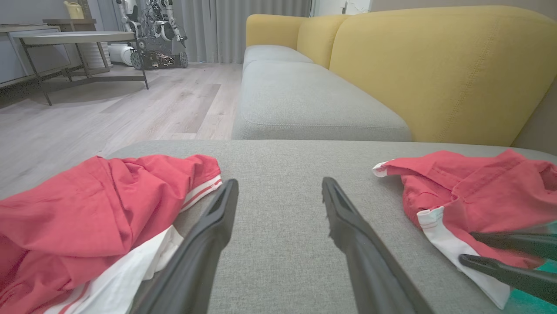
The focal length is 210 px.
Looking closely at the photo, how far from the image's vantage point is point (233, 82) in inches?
93.30

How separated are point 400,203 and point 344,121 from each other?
1.301ft

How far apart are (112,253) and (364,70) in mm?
1155

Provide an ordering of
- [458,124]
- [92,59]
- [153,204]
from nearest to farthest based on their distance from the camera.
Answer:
[153,204]
[458,124]
[92,59]

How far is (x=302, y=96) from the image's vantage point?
28.25 inches

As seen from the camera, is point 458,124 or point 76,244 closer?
point 76,244

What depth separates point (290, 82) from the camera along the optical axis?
86.5 centimetres

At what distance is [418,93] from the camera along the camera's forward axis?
0.687 m

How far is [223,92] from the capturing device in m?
1.993

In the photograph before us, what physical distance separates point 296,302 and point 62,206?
226 mm

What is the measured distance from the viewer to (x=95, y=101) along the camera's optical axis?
1.598 metres

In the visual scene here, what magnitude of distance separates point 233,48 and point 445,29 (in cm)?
331.8

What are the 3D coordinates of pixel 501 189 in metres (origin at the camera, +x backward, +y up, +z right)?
(-0.209, -0.023, 0.229)

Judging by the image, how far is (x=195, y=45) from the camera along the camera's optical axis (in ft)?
10.557

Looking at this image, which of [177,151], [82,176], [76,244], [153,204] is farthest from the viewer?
[177,151]

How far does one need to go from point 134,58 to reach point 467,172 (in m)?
3.387

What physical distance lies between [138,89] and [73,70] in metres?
0.852

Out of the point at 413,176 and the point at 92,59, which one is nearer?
the point at 413,176

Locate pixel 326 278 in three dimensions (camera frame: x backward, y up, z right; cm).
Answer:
(-19.1, -10.2, 4.3)

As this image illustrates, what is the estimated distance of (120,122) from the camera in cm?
130.7

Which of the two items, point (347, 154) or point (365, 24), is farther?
point (365, 24)

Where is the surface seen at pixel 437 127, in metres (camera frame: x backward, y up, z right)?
(-0.638, 0.118, 0.483)

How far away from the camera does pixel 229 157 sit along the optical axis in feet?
1.169
